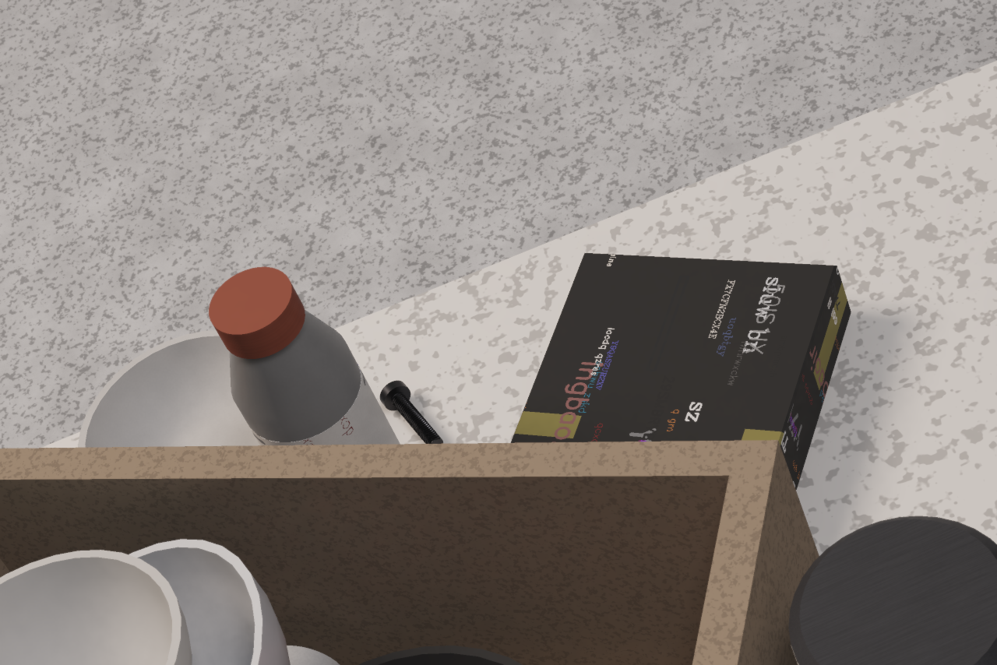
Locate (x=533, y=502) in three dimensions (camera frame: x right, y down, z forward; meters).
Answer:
(0.011, 0.053, 0.794)

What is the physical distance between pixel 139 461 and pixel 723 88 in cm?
141.0

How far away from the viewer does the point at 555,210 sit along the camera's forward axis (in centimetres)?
215.3

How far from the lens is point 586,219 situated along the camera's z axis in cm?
213.6

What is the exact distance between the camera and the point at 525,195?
217.7 centimetres

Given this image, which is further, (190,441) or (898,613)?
(190,441)

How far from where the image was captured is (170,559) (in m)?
0.831

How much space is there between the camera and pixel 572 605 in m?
0.836

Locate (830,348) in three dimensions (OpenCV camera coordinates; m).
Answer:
(0.120, 0.006, 0.926)

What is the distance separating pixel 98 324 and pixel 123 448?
4.617 ft

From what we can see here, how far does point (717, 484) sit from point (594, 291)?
7.90 inches

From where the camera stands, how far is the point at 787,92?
2.162 meters

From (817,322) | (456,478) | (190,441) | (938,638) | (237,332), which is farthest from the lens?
(190,441)

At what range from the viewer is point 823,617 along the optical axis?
28.15 inches

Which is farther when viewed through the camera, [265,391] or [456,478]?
[265,391]

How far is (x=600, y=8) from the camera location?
2.304 metres

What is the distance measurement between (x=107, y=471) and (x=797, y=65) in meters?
1.422

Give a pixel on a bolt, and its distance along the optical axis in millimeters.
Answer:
(401,402), 974 millimeters
